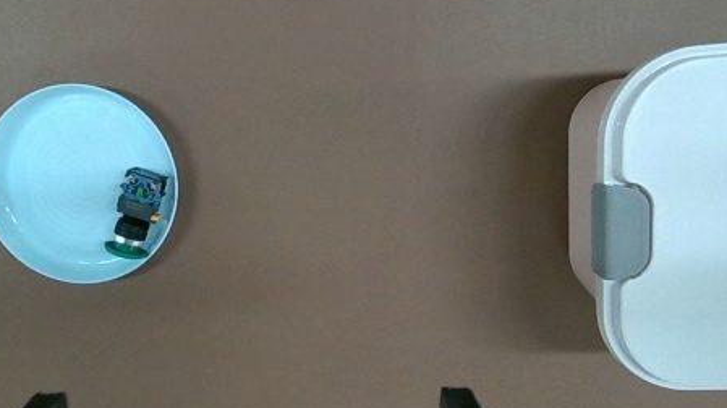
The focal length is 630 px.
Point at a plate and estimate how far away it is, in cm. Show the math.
Location: (63, 144)
Opposite edges: (78, 85), (78, 282)
Apparent size = 282 − 85 = 197 px
Real size ≈ 18.4 cm
Distance from the camera = focal length × real size / apparent size = 630 × 18.4 / 197 = 58.8 cm
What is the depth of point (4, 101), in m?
0.582
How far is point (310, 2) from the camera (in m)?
0.554
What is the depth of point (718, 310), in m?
0.417
